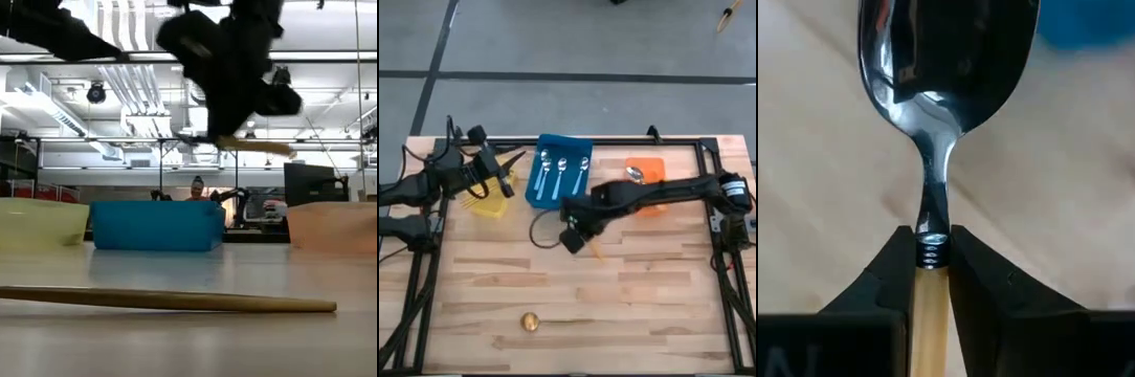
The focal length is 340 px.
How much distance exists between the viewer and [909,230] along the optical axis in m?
0.10

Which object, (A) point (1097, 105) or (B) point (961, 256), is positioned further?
(A) point (1097, 105)

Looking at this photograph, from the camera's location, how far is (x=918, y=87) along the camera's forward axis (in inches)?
3.56

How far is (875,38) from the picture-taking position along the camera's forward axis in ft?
0.28

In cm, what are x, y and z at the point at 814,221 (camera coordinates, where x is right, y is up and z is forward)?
(-9.6, -2.4, 23.8)

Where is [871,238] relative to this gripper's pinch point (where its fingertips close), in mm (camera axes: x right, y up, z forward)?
(-50, -18, 127)

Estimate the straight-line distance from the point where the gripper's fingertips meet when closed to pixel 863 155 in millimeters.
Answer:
136

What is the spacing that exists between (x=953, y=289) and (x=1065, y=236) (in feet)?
0.49

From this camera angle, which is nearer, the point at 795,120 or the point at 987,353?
the point at 987,353

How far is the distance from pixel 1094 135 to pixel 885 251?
17.4cm

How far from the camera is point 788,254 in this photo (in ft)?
0.80

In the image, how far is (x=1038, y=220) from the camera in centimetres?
22.7

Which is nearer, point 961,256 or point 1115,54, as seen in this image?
point 961,256

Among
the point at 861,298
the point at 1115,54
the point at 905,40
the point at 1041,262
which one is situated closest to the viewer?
the point at 861,298

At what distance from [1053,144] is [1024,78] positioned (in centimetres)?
4.4

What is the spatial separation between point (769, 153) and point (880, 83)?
181 millimetres

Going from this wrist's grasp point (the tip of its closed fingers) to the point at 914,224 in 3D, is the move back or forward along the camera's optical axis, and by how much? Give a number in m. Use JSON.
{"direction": "forward", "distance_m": 0.123}

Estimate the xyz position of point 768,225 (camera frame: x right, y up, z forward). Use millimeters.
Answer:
(-133, -28, 241)

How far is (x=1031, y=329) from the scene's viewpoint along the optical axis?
0.186 feet

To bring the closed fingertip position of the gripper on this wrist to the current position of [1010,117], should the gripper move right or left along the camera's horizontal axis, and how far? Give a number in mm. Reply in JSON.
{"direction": "right", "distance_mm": 42}

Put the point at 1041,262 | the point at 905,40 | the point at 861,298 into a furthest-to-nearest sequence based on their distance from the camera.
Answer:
1. the point at 1041,262
2. the point at 905,40
3. the point at 861,298

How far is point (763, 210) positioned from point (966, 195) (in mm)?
149

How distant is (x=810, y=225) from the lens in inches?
9.39

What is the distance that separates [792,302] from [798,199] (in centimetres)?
8.1

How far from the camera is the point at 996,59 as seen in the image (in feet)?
0.31

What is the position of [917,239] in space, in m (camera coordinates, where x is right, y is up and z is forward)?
(-0.009, -0.015, 0.100)

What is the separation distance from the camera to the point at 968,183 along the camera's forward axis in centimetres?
22.6
